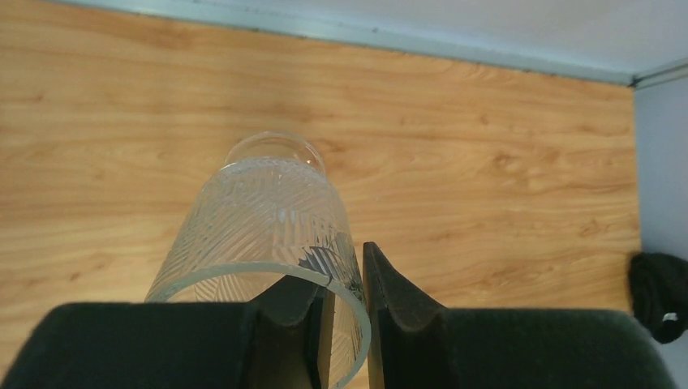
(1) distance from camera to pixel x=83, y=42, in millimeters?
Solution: 344 millimeters
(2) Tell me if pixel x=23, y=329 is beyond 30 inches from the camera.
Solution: no
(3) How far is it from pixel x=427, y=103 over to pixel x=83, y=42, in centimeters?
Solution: 41.0 centimeters
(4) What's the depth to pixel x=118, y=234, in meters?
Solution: 0.351 meters
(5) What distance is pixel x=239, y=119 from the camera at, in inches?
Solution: 15.8 inches
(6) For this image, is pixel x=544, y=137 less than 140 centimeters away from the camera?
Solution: yes
